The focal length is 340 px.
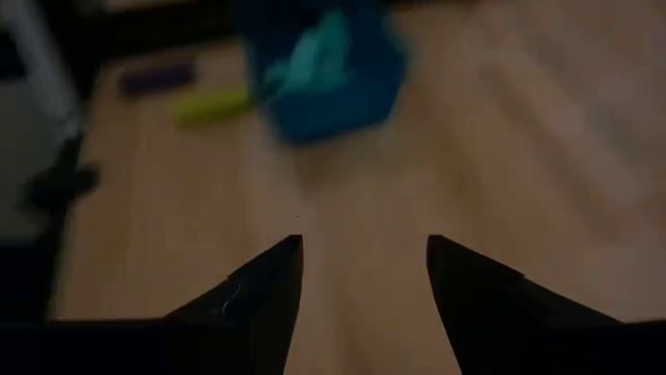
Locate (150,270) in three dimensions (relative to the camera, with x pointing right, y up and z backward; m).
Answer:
(-0.142, -0.062, -0.257)

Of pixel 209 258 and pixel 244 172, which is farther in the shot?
pixel 244 172

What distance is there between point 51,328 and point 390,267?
23.0 centimetres

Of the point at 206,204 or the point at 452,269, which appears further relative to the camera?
the point at 206,204

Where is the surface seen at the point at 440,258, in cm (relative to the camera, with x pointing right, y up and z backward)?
(2.9, -2.0, -9.5)

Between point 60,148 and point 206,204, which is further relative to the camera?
point 60,148

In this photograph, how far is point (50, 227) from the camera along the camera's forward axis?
280 mm

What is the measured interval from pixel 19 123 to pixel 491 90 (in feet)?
1.589

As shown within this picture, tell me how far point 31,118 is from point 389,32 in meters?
0.376

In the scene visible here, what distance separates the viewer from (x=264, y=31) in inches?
13.57

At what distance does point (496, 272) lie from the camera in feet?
0.254

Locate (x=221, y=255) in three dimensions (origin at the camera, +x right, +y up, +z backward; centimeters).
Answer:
(-8.9, -5.2, -26.1)

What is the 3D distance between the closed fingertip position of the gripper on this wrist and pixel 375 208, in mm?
168

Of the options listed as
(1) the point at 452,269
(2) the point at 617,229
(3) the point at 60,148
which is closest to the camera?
(1) the point at 452,269

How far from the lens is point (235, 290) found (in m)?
0.068

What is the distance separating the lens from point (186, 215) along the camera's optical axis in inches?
11.03

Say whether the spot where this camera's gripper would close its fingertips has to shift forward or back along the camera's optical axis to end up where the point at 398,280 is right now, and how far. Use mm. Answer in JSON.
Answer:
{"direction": "forward", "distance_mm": 135}

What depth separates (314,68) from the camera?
342mm

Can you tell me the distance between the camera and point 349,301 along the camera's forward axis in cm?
23.8

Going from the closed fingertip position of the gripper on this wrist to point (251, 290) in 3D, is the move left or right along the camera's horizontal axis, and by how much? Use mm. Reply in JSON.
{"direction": "left", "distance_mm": 28}

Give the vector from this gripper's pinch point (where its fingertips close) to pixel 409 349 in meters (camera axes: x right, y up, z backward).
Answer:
(0.038, -0.087, -0.111)

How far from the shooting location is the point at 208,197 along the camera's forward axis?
0.288 metres

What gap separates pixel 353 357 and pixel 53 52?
0.388 metres

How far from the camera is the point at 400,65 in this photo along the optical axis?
28.7 cm

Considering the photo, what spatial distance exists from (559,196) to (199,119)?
0.332 m

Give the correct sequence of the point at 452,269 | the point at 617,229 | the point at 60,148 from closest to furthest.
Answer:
the point at 452,269
the point at 617,229
the point at 60,148

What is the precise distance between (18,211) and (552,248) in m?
0.439
